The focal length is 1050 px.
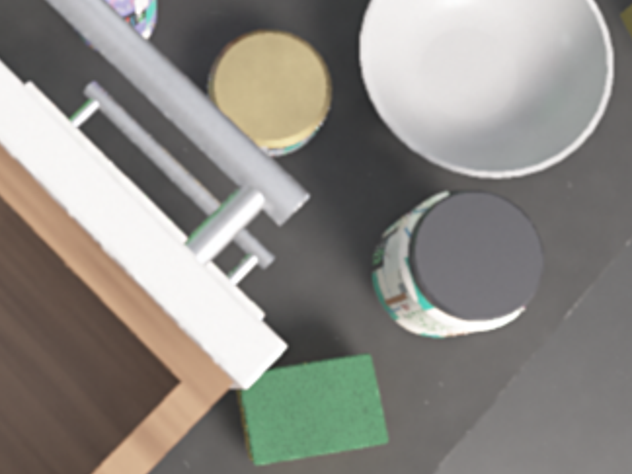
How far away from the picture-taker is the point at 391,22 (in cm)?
75.3

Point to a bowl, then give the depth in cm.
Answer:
(486,57), 77.6 cm

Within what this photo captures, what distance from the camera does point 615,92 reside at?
0.789 m

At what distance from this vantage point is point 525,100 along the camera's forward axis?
77.4 cm

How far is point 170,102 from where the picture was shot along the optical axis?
261 millimetres

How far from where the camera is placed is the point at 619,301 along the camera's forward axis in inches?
68.98

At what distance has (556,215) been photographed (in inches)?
30.32
